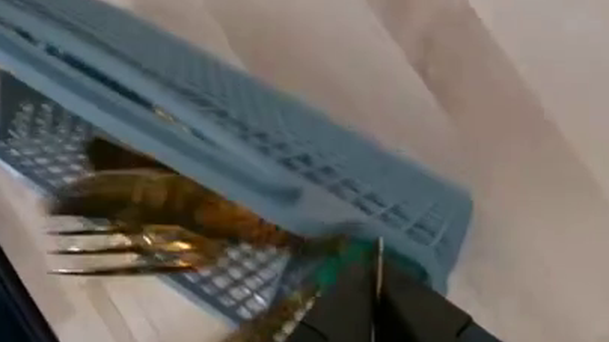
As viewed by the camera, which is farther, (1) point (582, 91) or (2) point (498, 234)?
(2) point (498, 234)

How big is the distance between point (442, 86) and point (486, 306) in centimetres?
14.4

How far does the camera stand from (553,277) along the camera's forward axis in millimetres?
292

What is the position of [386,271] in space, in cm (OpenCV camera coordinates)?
(1.6, 2.0, 9.6)

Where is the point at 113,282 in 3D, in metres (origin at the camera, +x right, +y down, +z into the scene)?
(-0.170, 0.100, 0.438)

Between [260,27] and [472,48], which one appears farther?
[260,27]

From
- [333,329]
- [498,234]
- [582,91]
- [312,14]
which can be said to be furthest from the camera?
[312,14]

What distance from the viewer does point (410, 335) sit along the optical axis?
0.231 ft

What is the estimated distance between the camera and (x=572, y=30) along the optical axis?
0.28 m

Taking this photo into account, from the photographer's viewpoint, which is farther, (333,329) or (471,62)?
(471,62)

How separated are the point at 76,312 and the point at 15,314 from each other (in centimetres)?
7.8

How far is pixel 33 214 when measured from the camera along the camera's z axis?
467 mm

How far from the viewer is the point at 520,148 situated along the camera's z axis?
0.958ft

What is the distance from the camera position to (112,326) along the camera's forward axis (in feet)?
1.47

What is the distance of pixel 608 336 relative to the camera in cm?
28.2

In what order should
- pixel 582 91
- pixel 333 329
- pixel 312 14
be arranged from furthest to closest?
pixel 312 14, pixel 582 91, pixel 333 329

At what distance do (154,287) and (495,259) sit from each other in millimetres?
278

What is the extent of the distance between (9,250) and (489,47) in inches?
18.49

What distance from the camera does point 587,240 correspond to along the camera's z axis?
0.28m

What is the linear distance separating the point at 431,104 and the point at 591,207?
11.2cm

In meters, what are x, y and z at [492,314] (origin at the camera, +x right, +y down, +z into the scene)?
(0.122, 0.093, 0.309)

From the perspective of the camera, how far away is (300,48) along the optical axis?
34.1 centimetres

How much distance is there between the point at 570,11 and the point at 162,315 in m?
0.38
